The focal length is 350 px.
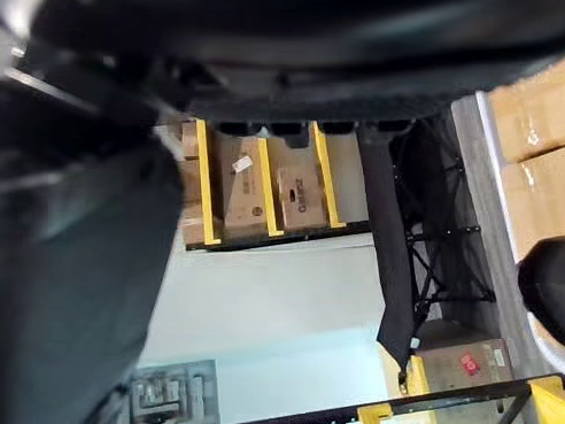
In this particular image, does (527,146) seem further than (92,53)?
Yes

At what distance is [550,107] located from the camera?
1.220ft

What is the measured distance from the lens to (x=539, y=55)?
0.05 metres

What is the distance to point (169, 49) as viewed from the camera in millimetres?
51

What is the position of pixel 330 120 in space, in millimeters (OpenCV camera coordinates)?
(11, -20, 77)

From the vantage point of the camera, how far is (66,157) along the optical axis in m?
0.05

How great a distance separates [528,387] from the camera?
995 millimetres

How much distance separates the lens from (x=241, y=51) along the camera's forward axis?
0.170 feet

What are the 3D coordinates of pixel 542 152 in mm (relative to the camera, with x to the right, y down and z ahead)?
(295, -68, 396)

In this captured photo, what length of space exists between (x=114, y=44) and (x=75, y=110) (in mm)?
12

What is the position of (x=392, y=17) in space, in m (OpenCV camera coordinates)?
(0.015, -0.027, 0.047)

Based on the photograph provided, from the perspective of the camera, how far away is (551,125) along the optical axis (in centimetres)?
37.3

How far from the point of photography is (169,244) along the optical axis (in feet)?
0.23

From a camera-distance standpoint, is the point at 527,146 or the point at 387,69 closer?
the point at 387,69

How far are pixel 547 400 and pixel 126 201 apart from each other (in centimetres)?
122.5

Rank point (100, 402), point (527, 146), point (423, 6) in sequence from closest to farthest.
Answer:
point (423, 6)
point (100, 402)
point (527, 146)

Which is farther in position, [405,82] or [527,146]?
[527,146]

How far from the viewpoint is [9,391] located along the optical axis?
0.172ft

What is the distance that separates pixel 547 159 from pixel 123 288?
0.46 metres

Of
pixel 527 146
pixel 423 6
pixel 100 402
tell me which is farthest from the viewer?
pixel 527 146

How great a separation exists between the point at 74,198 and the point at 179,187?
2.2 cm
